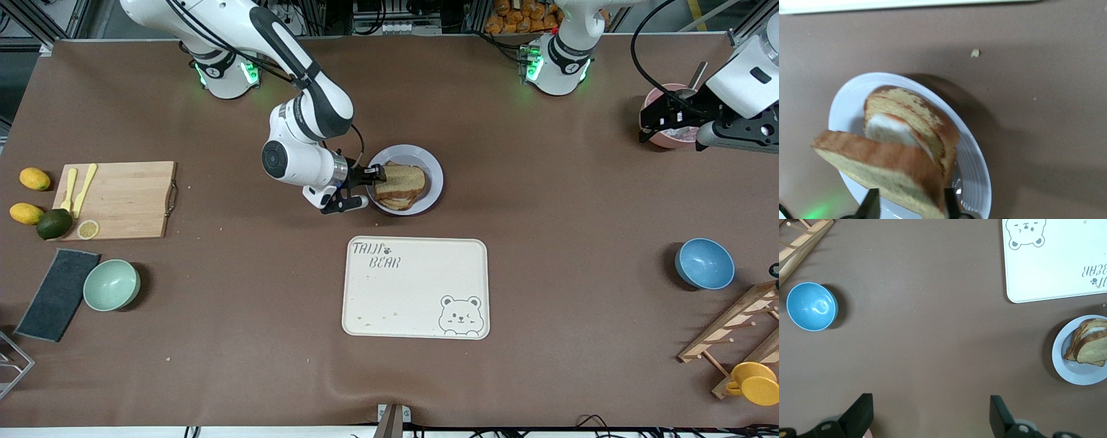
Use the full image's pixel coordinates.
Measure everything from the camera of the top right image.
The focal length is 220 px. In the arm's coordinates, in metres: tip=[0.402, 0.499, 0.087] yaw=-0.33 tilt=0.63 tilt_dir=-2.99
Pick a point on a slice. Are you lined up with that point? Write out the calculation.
Slice: at (885, 169)
Spot straight below the gripper: (911, 198)
Error right in the image ≈ -0.008 m
Error up in the image ≈ 0.033 m
Image right, in the arm's axes = (cos(yaw), sin(yaw)) = (cos(-0.33), sin(-0.33)) = (0.946, -0.324)
Image up, in the arm's axes = (-sin(yaw), cos(yaw)) = (0.324, 0.946)
Move = error right × image right + error up × image up = -0.008 × (0.946, -0.324) + 0.033 × (0.324, 0.946) = (0.003, 0.034) m
Target = tip + move = (0.402, 0.499) + (0.003, 0.034) = (0.405, 0.533) m
Distance to move = √(0.003² + 0.034²) = 0.034 m
Lined up (within 0.02 m)? 0.034 ≥ 0.02, so no
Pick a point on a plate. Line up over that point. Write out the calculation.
Plate: at (976, 169)
Spot straight below the gripper: (911, 198)
Error right in the image ≈ 0.030 m
Error up in the image ≈ 0.003 m
Image right, in the arm's axes = (cos(yaw), sin(yaw)) = (cos(-0.33), sin(-0.33)) = (0.946, -0.324)
Image up, in the arm's axes = (-sin(yaw), cos(yaw)) = (0.324, 0.946)
Move = error right × image right + error up × image up = 0.030 × (0.946, -0.324) + 0.003 × (0.324, 0.946) = (0.029, -0.007) m
Target = tip + move = (0.402, 0.499) + (0.029, -0.007) = (0.431, 0.492) m
Distance to move = √(0.029² + (-0.007)²) = 0.030 m
Lined up to begin with (within 0.02 m)? 0.030 ≥ 0.02, so no
